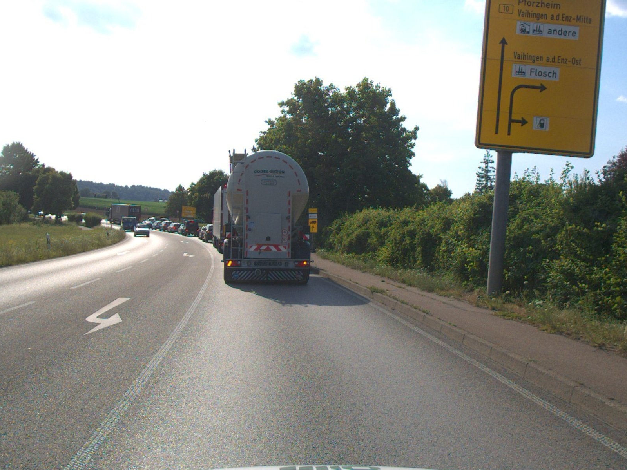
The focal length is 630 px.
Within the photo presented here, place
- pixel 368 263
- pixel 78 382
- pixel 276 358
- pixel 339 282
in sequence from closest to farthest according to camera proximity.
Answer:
pixel 78 382 < pixel 276 358 < pixel 339 282 < pixel 368 263

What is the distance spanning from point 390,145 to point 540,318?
37213 mm

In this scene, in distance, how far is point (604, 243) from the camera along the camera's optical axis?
34.1 ft

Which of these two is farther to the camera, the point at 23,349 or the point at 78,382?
the point at 23,349

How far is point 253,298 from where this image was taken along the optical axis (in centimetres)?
1450

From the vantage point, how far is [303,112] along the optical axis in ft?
160

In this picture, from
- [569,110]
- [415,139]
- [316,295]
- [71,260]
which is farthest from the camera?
[415,139]

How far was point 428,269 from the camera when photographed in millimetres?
20138

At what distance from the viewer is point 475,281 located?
51.1 ft

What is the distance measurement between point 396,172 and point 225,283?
28.9m

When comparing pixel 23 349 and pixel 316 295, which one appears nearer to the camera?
pixel 23 349

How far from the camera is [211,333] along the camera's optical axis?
30.8 ft

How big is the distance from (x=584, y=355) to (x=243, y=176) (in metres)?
12.3

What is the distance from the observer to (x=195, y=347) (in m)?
8.25

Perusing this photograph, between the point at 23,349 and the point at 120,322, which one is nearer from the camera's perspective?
the point at 23,349

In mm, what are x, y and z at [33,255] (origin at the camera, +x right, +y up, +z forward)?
(-11677, -837, 26118)

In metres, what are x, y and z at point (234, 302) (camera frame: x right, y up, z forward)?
(-1.70, -1.38, 13.58)

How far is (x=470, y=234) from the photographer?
16077 mm

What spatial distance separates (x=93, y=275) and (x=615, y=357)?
16.0 meters

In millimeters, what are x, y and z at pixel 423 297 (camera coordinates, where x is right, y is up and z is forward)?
(2370, -1303, 13792)

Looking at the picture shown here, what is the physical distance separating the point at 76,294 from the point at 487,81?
9959mm

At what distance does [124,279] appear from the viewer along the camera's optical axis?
1859 cm

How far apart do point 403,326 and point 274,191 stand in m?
8.49
